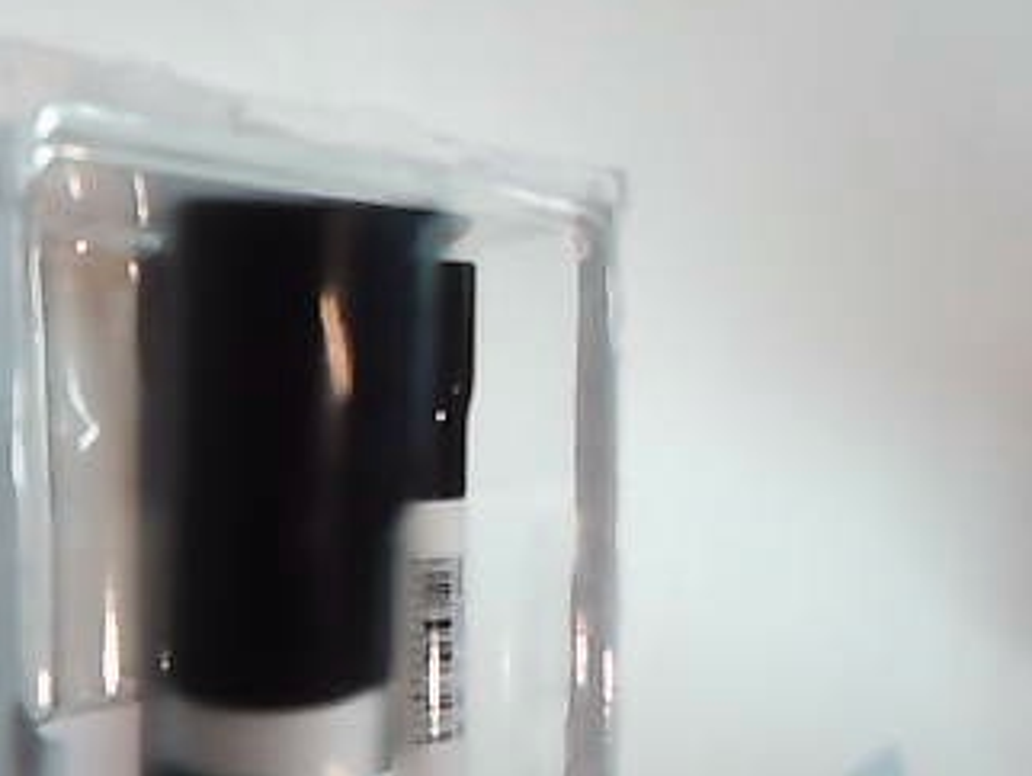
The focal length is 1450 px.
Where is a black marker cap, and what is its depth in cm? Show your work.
Pixel: (286, 306)
Endpoints: (272, 705), (297, 202)
Apparent span = √((297 - 272)² + (705 - 202)²) = 504 px
True span ≈ 5.6 cm
Distance from the camera = focal length × true span / apparent span = 1450 × 5.6 / 504 = 16.1 cm
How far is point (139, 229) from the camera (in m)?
0.16
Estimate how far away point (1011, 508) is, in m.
0.42
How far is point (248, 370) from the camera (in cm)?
15.9
